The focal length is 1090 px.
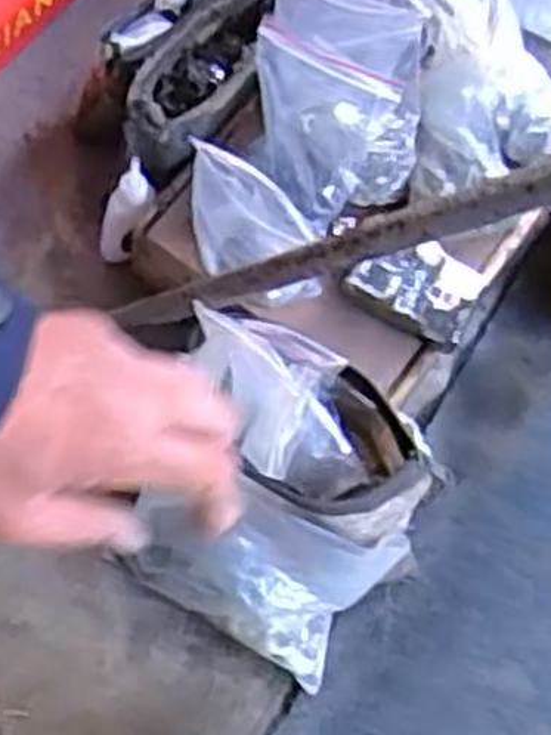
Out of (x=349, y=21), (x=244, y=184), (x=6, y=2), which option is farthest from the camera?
(x=6, y=2)

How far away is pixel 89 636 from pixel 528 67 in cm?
40.2

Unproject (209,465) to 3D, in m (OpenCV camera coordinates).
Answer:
(-0.026, 0.037, 0.419)

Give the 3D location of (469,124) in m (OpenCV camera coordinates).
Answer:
(0.105, -0.133, 0.611)

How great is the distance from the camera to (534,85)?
0.65 m

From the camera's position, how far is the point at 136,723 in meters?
0.57

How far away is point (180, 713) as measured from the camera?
1.886ft

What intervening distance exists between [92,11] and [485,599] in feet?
1.45

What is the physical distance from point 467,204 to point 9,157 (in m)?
0.36

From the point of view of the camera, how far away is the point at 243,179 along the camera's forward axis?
1.673 ft

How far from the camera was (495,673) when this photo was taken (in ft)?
1.96

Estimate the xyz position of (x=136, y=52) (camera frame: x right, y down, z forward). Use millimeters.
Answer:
(-75, -168, 578)

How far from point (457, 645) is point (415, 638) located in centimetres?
2.2

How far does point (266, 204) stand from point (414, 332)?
12.3cm

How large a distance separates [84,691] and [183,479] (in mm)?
213

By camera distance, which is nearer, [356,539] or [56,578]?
[356,539]

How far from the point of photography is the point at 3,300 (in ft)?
1.33

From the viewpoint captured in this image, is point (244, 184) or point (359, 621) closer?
point (244, 184)

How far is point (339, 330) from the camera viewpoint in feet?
1.95

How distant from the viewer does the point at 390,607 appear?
1.983 feet

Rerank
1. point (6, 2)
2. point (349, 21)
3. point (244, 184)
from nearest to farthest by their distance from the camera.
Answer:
point (244, 184) < point (349, 21) < point (6, 2)

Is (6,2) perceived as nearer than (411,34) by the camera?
No

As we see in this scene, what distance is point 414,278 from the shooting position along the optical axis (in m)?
0.58
